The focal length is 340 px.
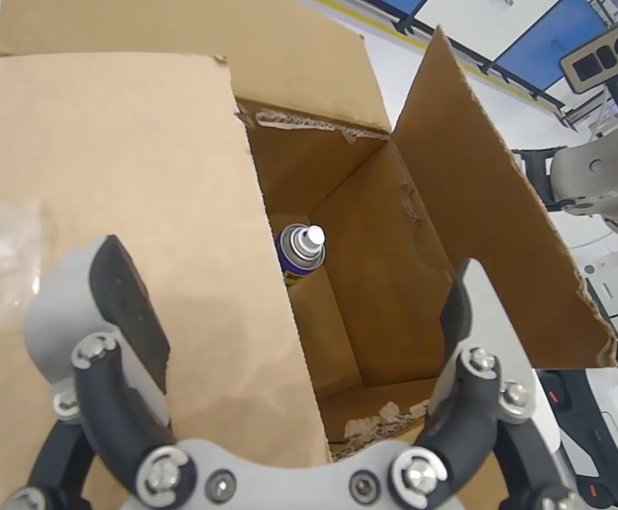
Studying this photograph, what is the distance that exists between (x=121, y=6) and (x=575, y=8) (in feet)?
13.55

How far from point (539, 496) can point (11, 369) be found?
15.6 centimetres

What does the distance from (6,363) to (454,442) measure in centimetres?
14.3

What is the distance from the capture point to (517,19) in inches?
112.28

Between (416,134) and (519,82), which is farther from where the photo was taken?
(519,82)

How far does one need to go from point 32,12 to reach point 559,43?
4.41 metres

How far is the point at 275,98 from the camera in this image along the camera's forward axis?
0.25 metres

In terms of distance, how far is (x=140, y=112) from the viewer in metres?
0.17

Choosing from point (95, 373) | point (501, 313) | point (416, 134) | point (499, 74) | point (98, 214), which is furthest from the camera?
point (499, 74)

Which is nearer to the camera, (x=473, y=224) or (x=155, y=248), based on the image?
(x=155, y=248)

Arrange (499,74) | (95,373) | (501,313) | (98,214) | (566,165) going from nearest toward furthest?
1. (95,373)
2. (501,313)
3. (98,214)
4. (566,165)
5. (499,74)

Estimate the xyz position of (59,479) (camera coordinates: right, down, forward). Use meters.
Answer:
(-0.053, 0.048, 0.068)

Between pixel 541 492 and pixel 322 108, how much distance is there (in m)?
0.27

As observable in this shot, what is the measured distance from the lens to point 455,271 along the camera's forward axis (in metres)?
0.28

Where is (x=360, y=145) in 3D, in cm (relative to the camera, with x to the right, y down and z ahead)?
(4.8, -10.3, 31.9)

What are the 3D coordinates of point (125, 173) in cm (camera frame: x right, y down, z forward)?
(-8.8, -4.0, 15.8)

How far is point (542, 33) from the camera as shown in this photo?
3022 mm

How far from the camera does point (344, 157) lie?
0.33 m

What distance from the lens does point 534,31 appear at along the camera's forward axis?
2.98 metres

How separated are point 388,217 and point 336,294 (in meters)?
0.12

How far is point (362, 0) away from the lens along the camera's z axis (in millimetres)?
2388

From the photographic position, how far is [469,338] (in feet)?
0.30

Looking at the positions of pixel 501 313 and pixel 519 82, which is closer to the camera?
pixel 501 313
